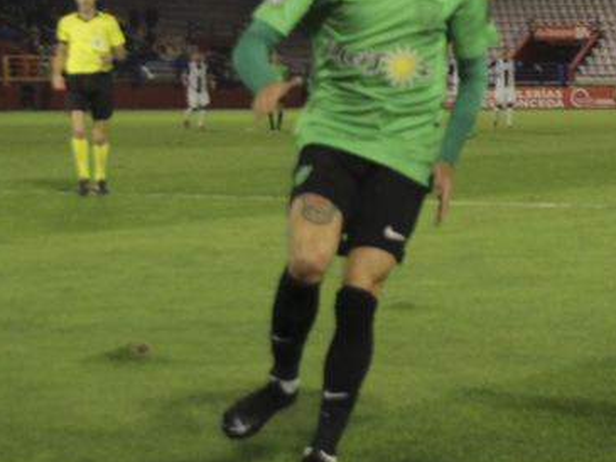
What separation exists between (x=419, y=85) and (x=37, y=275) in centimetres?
504

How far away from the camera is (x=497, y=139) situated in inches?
1141

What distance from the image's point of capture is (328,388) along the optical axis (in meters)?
5.09

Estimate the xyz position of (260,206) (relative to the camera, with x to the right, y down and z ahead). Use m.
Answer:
(-0.41, -0.22, 14.82)

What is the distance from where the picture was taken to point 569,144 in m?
26.7

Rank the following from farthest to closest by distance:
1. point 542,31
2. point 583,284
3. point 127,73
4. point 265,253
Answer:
1. point 542,31
2. point 127,73
3. point 265,253
4. point 583,284

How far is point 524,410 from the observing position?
5850mm

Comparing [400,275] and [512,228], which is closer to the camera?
[400,275]

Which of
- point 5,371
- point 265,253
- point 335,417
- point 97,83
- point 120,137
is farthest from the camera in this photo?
point 120,137

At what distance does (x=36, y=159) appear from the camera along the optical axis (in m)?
22.3

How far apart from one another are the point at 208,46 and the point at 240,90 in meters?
8.01

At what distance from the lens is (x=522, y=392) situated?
244 inches

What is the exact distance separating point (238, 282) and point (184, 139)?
20.2 metres

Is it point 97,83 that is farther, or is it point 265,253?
point 97,83

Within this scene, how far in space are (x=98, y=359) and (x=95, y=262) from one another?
11.7ft

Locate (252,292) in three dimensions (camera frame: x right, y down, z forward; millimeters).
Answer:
(-296, 334, 9117)

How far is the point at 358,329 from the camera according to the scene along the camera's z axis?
17.0 ft

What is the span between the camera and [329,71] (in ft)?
17.6

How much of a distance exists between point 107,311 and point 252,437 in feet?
9.76

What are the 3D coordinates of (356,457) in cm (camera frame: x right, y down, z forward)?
(16, 71, 523)

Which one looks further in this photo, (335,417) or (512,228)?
(512,228)

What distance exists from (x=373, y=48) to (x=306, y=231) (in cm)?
65

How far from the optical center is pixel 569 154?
920 inches
